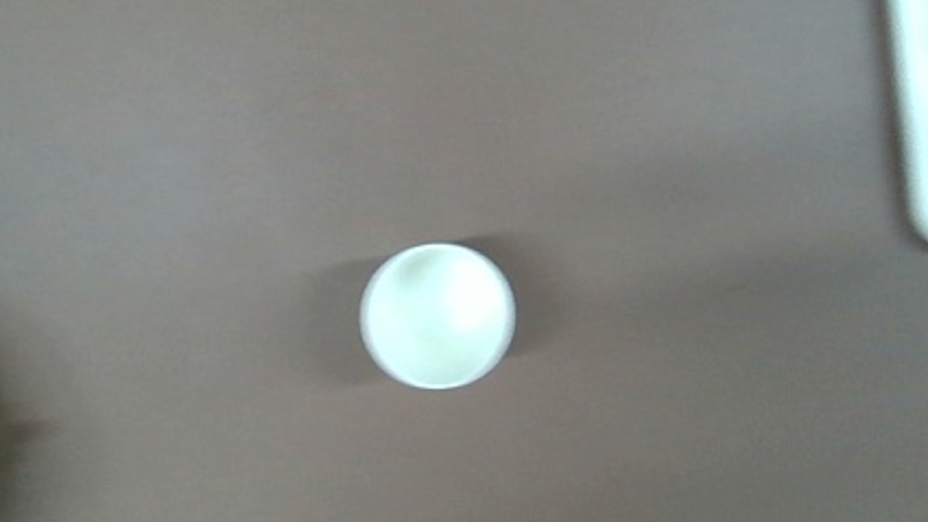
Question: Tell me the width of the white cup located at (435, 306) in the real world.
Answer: Maybe 8.2 centimetres.

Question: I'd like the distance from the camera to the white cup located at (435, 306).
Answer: 50.7 centimetres.

